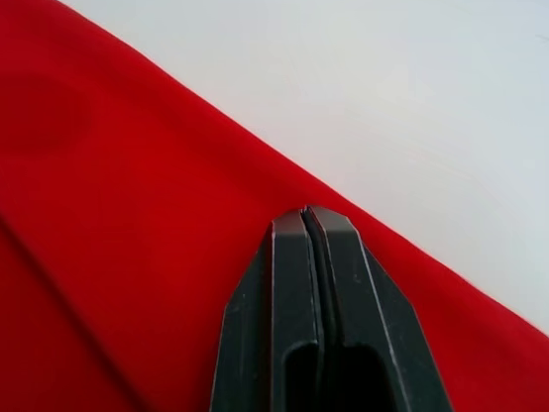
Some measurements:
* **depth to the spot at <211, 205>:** 10.4 cm
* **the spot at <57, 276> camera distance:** 8.5 cm
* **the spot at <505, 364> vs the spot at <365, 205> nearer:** the spot at <505, 364>
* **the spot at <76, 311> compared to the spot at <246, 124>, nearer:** the spot at <76, 311>
